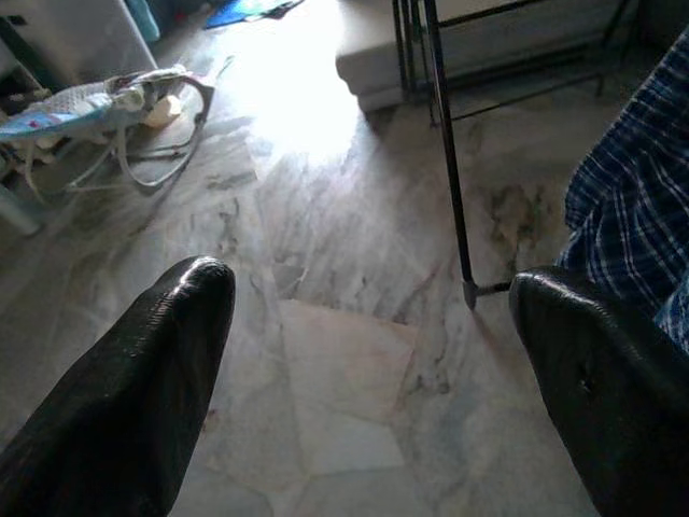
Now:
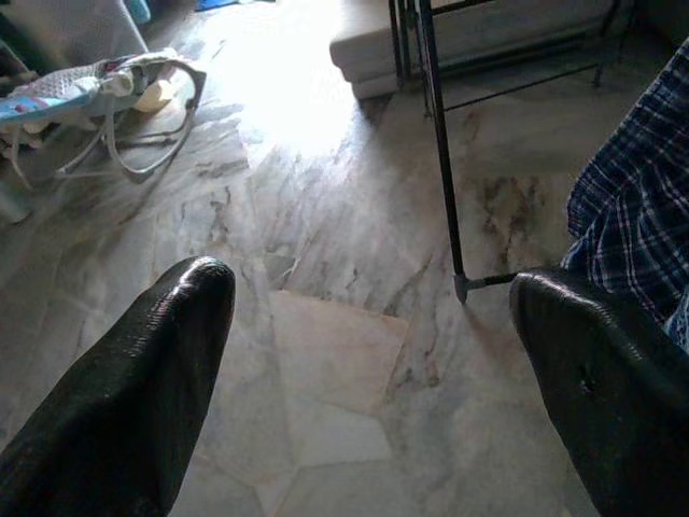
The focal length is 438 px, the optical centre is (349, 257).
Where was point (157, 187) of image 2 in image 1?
[167, 200]
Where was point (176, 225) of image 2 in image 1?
[185, 237]
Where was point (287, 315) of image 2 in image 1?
[297, 323]
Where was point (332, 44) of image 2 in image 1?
[338, 58]
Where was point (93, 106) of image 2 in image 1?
[105, 121]
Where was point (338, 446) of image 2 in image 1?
[350, 454]
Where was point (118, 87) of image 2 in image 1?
[130, 103]
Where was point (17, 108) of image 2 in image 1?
[32, 124]
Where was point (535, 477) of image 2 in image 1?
[549, 484]
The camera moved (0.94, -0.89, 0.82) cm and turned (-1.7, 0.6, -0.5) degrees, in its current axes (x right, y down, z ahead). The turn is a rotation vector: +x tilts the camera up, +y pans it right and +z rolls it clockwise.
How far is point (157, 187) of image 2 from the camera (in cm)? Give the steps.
Match in image 1: (167, 200)
Lens distortion: small
Corrected for the turn = (167, 200) rotated by (1.7, -0.6, 0.5) degrees = (161, 185)
Shift in x = 161 − 157 = 4 px, too small to triangulate
Depth by eye ≈ 131.5 cm
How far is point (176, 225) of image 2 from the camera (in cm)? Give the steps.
Match in image 1: (185, 237)
Lens distortion: small
Corrected for the turn = (185, 237) rotated by (1.7, -0.6, 0.5) degrees = (180, 222)
Shift in x = 180 − 176 = 4 px, too small to triangulate
Depth by eye ≈ 118.0 cm
